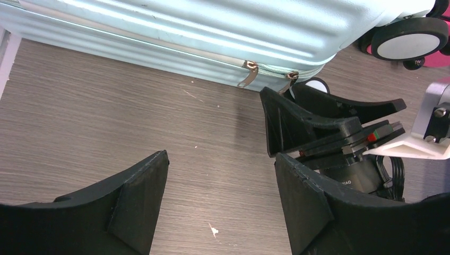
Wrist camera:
[request] If this photo were rotated 360 degrees, which side would the caster wheel at column 411, row 38 be on, right or left?
[reply] Right
[request] Were the photo reflected across its horizontal midline, where would the caster wheel at column 411, row 38 end up, right or left?
[reply] Right
